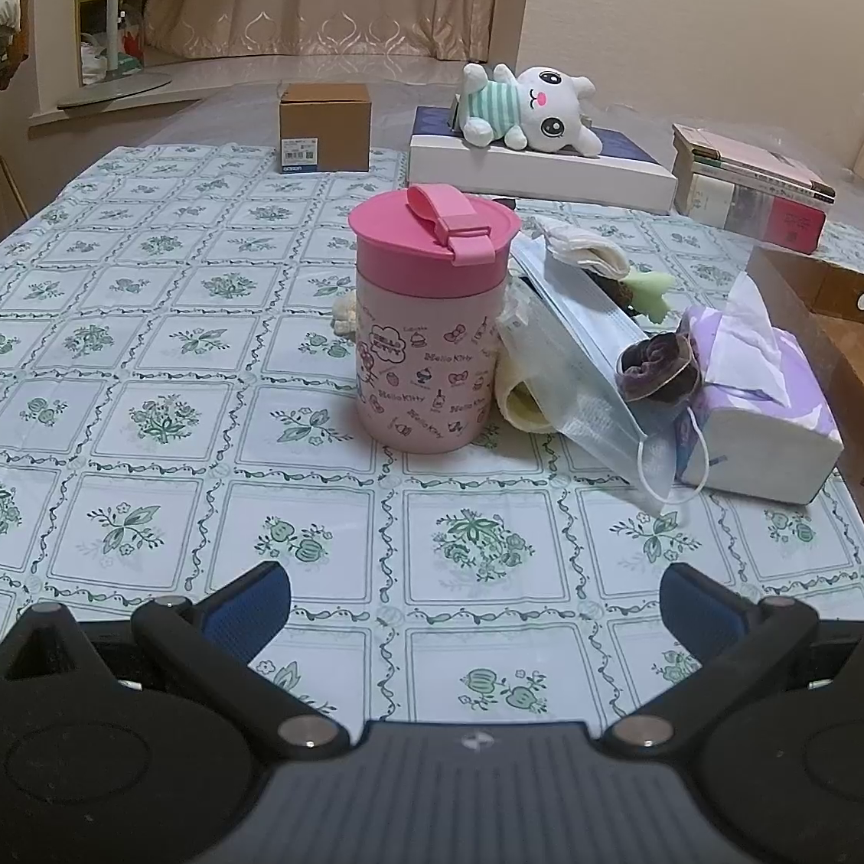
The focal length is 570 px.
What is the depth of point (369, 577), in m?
0.274
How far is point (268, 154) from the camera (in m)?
0.733
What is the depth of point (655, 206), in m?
0.705
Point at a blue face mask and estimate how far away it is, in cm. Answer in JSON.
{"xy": [590, 358], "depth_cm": 33.5}
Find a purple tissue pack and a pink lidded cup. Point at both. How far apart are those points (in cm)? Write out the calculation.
Purple tissue pack: at (758, 404), depth ≈ 30.2 cm
Pink lidded cup: at (427, 320), depth ≈ 28.6 cm
Gap across the image ≈ 19.2 cm
Depth gap = 30.2 - 28.6 = 1.6 cm
Distance = √(gap across the image² + depth gap²) = √(19.2² + 1.6²) = 19.3 cm
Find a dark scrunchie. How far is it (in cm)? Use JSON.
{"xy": [659, 366], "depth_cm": 31.7}
